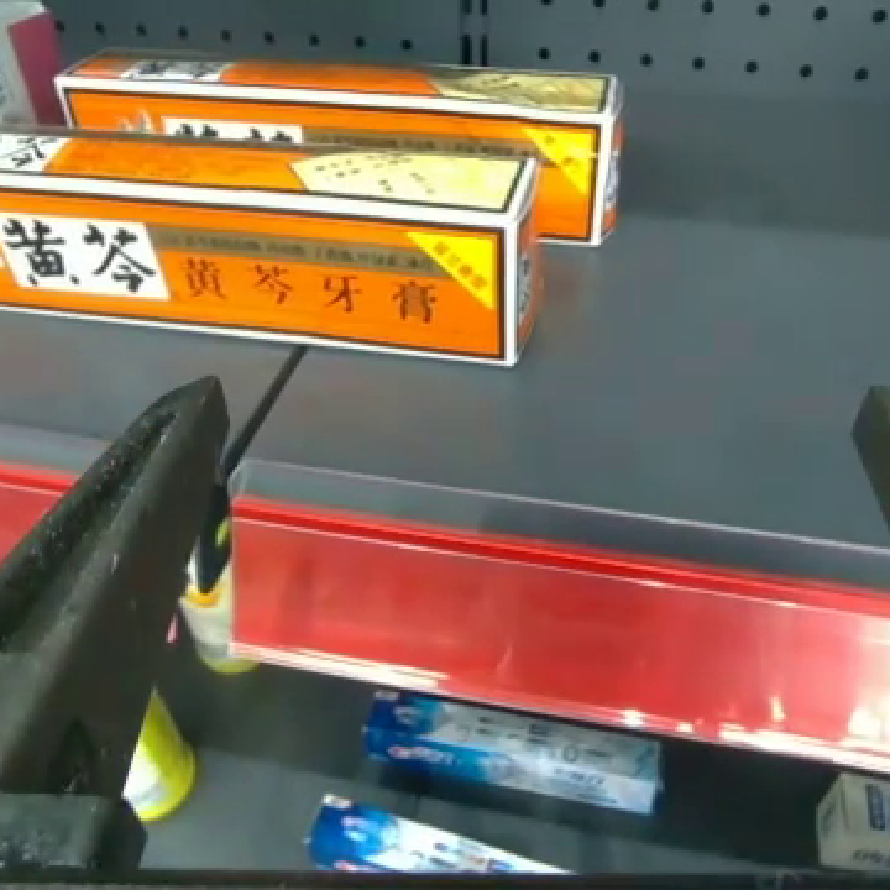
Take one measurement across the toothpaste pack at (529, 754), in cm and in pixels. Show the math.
True span ≈ 20.1 cm
Edge pixels: (368, 723), (659, 779)
Span in pixels = sqrt((659 - 368)^2 + (779 - 723)^2) = 296 px
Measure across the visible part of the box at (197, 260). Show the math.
True span ≈ 5.4 cm
Edge pixels: (193, 327), (205, 142)
Span in pixels = sqrt((205 - 193)^2 + (327 - 142)^2) = 185 px
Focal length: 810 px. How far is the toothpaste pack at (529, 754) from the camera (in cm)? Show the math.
Distance = focal length * true span / span in pixels = 810 * 20.1 / 296 = 55.0 cm
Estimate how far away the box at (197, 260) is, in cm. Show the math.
Distance = focal length * true span / span in pixels = 810 * 5.4 / 185 = 23.6 cm
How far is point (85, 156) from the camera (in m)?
0.234
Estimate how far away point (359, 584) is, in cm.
20.1
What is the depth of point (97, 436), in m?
0.213
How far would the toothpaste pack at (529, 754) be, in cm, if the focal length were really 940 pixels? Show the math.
Distance = focal length * true span / span in pixels = 940 * 20.1 / 296 = 63.8 cm
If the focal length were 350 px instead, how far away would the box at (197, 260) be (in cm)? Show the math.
Distance = focal length * true span / span in pixels = 350 * 5.4 / 185 = 10.2 cm
